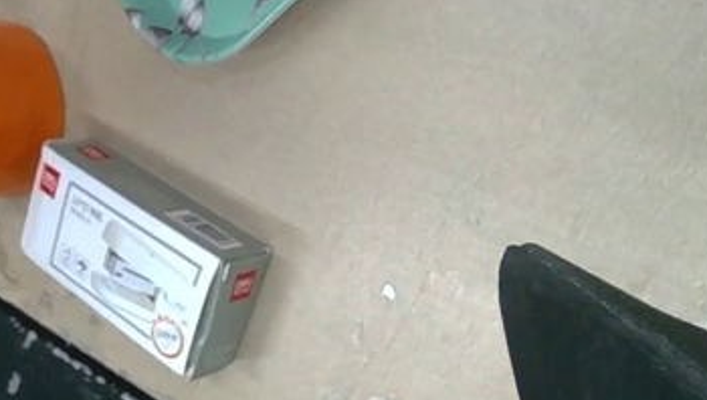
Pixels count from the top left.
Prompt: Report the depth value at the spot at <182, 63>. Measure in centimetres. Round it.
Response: approx. 34 cm

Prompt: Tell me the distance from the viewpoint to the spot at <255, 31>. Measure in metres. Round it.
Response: approx. 0.32 m

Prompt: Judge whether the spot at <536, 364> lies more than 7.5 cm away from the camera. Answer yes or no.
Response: yes

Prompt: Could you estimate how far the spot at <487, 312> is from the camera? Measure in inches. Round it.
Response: approx. 12 in

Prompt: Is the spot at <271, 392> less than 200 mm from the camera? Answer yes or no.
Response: no

